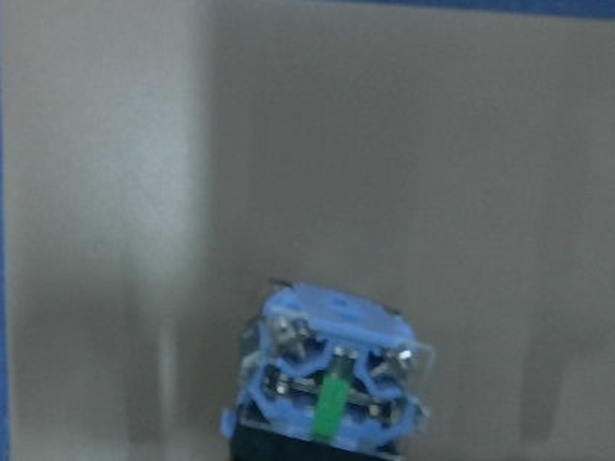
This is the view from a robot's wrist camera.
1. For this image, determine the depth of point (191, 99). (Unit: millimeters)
148 mm.
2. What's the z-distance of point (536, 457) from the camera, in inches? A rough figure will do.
It's 7 in away.
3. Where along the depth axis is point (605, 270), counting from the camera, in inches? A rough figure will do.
Close to 6 in.
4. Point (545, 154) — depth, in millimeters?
I'd estimate 156 mm.
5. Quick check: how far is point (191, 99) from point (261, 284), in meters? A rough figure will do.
About 0.04 m apart.
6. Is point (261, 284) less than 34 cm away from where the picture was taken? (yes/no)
Yes
